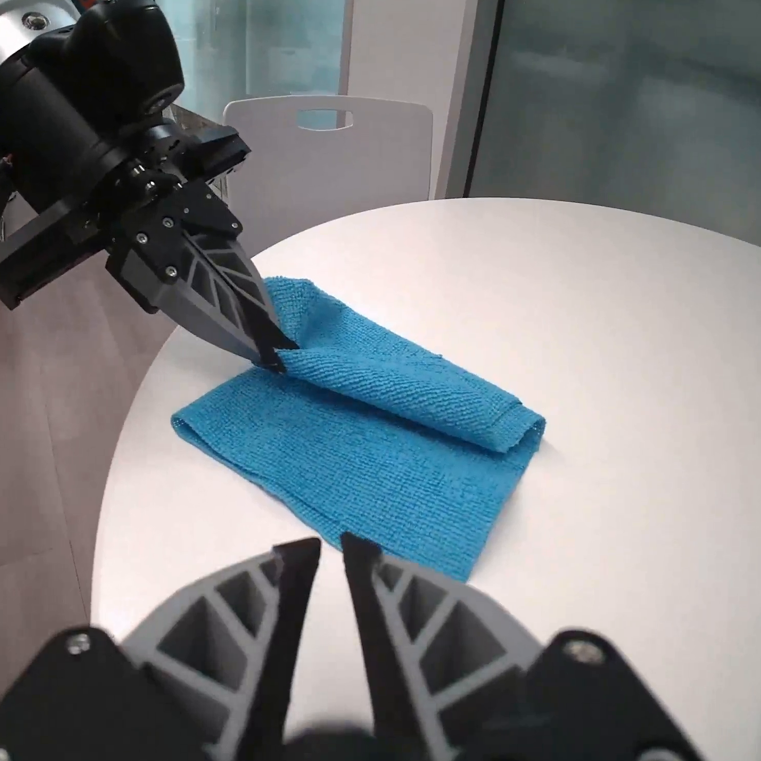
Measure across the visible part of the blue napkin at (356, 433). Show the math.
True size ≈ 14.4 cm
Edge pixels: (246, 371), (498, 512)
Size in pixels = √((498 − 246)² + (512 − 371)²) = 289 px
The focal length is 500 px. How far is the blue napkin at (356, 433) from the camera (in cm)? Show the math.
Distance from the camera = focal length × true size ÷ size in pixels = 500 × 14.4 ÷ 289 = 24.9 cm
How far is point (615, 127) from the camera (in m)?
0.873
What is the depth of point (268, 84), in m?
2.078
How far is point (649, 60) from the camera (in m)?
0.765
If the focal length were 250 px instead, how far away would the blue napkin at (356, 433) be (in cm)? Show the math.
Distance from the camera = focal length × true size ÷ size in pixels = 250 × 14.4 ÷ 289 = 12.5 cm
